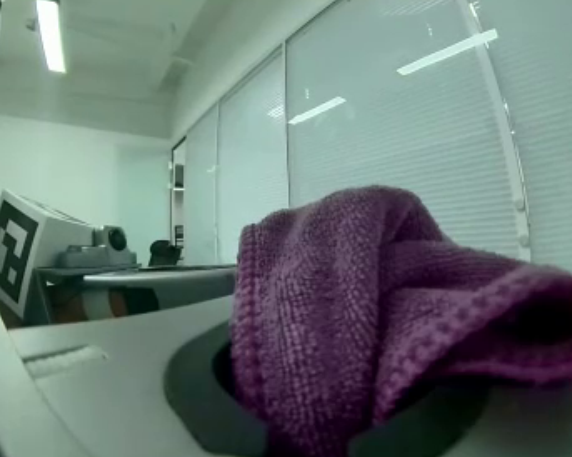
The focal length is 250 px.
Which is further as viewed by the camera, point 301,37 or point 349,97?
point 301,37

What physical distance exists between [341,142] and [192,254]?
2546 mm

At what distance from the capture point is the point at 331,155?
46.81 inches

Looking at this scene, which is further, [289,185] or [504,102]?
[289,185]

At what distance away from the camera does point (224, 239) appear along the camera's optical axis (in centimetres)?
229.6

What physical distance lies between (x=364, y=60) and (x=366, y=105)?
0.23 meters

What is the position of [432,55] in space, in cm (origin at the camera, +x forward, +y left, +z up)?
(69.3, -54.9, 63.4)

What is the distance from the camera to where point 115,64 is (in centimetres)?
299.2

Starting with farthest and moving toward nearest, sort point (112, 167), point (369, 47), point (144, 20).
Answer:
point (112, 167), point (144, 20), point (369, 47)

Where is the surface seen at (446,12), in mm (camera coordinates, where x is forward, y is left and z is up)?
(597, -599, 799)

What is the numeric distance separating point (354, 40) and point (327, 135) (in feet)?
1.69

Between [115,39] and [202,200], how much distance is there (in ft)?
8.00

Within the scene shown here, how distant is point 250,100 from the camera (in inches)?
71.55

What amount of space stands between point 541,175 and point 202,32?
356.7cm

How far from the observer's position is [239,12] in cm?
193.9

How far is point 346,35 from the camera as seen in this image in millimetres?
1010

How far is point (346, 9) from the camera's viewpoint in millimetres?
975

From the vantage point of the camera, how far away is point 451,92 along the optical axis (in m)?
0.68

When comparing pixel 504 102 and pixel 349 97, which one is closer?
pixel 504 102

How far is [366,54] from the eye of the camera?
93.4 centimetres

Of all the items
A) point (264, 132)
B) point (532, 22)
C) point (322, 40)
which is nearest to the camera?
point (532, 22)

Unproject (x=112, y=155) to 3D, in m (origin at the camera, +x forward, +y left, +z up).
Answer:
(3.541, 2.726, 0.951)

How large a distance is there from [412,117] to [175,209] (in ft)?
13.01
